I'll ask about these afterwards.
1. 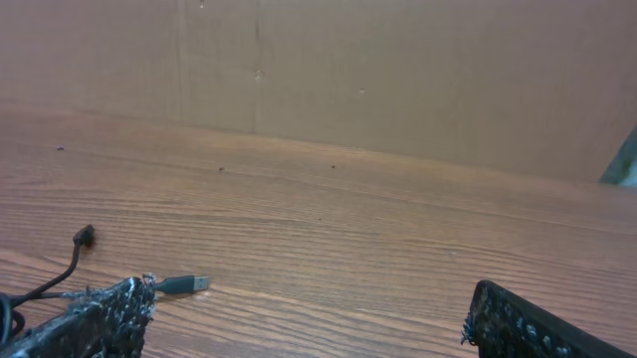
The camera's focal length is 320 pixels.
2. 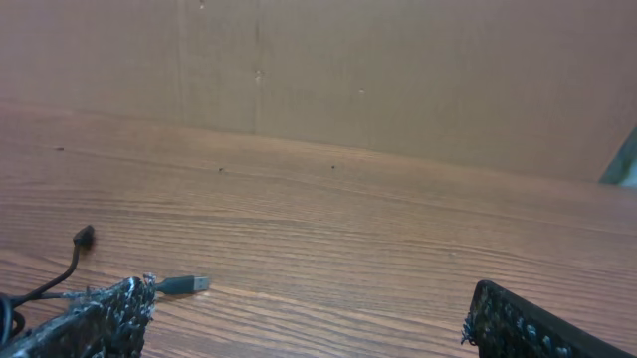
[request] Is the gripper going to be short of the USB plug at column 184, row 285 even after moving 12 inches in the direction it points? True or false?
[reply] False.
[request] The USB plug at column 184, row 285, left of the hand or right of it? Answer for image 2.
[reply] Left.
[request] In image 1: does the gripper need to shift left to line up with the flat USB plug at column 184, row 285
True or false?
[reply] True.
